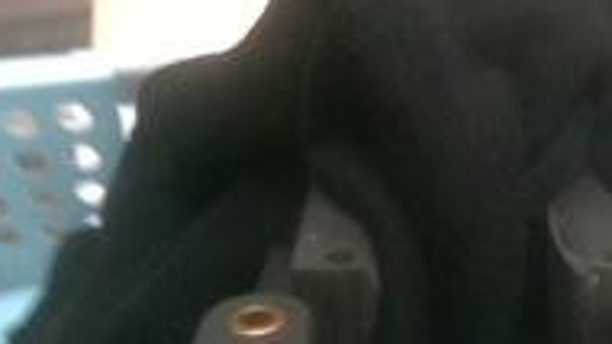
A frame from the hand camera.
how far away is the point at 172,313 from the camera in this shot
102 mm

Tell me the distance from the viewpoint to the point at 210,265.
101 mm

From this vantage point, how far off is the point at 343,98?
87 mm

From this vantage point, how far off is the point at 571,110?
90 mm

How much is the distance from the point at 210,265 to the point at 343,98?
32 mm

